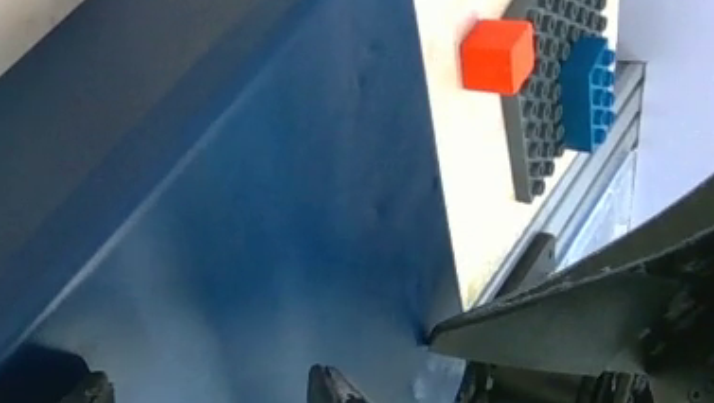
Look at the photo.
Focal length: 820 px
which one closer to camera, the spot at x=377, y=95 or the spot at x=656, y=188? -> the spot at x=377, y=95
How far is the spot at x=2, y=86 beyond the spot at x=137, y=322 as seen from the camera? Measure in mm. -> roughly 35 mm
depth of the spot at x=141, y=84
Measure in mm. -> roughly 168 mm
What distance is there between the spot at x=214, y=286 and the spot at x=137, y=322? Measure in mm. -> roughly 23 mm
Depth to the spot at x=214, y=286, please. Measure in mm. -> roughly 165 mm
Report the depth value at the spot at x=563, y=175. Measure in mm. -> roughly 601 mm
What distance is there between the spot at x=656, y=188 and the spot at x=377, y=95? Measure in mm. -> roughly 637 mm
